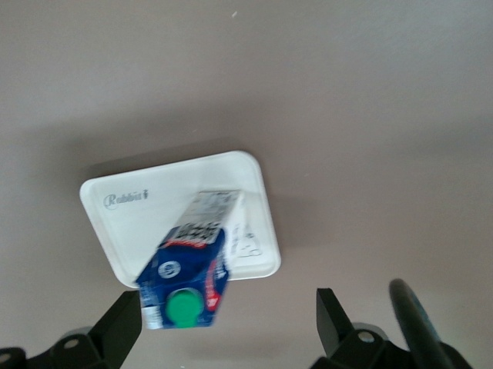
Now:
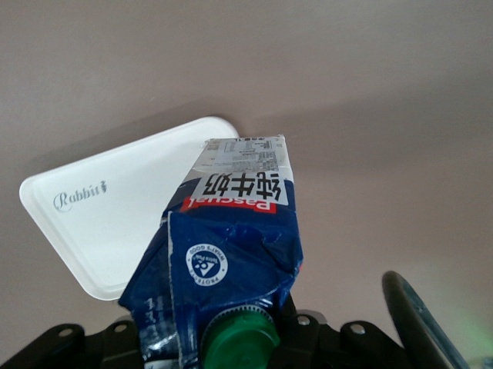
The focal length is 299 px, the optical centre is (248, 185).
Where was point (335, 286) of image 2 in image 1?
hidden
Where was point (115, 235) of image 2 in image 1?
[147, 234]
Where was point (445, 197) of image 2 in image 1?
[433, 244]
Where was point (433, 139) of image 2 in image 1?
[425, 193]
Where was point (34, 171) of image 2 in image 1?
[93, 175]
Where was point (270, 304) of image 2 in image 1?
moved
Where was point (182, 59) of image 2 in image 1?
[221, 104]
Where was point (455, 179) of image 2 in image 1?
[443, 229]
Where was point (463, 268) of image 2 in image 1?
[446, 309]
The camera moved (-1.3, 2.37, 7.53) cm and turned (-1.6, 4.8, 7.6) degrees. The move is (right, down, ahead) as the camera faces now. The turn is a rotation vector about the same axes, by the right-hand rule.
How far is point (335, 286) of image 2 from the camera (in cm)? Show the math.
Match in image 1: hidden, so can't triangulate
Estimated depth ≈ 45.4 cm
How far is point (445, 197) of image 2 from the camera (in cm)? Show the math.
Match in image 1: (433, 244)
Lens distortion: small
Without the rotation = (433, 244) rotated by (1.6, -4.8, -7.6) degrees = (405, 211)
Shift in x = 405 - 445 = -40 px
Pixels from centre = 405 - 248 = 157 px
Depth = (focal length · move right - pixels from centre · move ahead) / shift = (299 · (-1.3) - 157 · 7.53) / (-40) = (-388.7 - 1182.21) / (-40) = -1570.91 / (-40) = 39.3 cm
